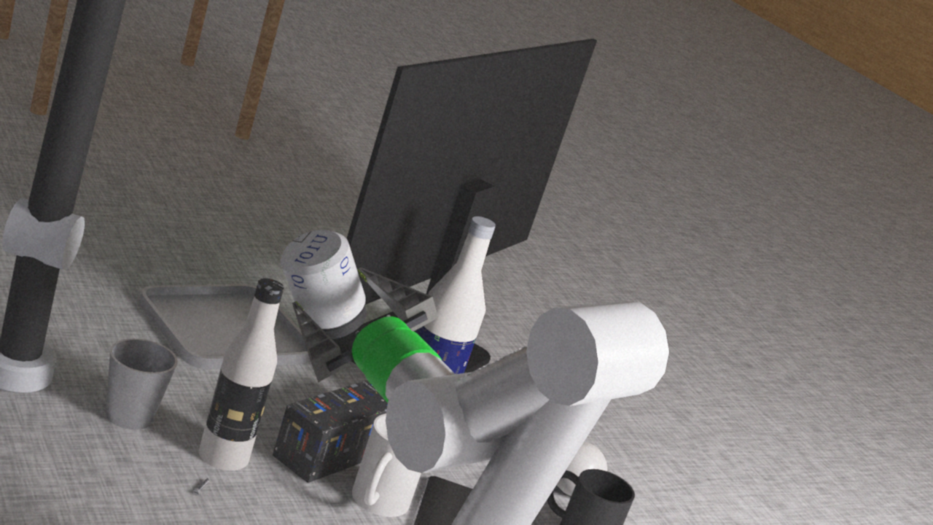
Query: Tell me which of the monitor located at (461, 161) and the bottle located at (243, 384) sits nearer to the lens.
Result: bottle
Query: Estimate depth: the box located at (328, 430). Report lengths in feet. Digits only.
Result: 5.3
Query: Compute the depth of the jar located at (325, 281) in camera coordinates. Report lengths in feet. Digits only.
Result: 4.6
Query: I'd like the distance from the camera to the surface at (149, 65). Report lengths in feet. Digits only.
Result: 9.2
Query: distance from camera to the surface at (907, 461) in feet? Digits only.
Result: 7.2
Query: what is distance of the surface at (681, 426) to the camera
Report lengths in feet. Digits only.
Result: 6.8
Query: Give me the depth of the surface at (329, 210). Report lengths in feet. Digits only.
Result: 7.9
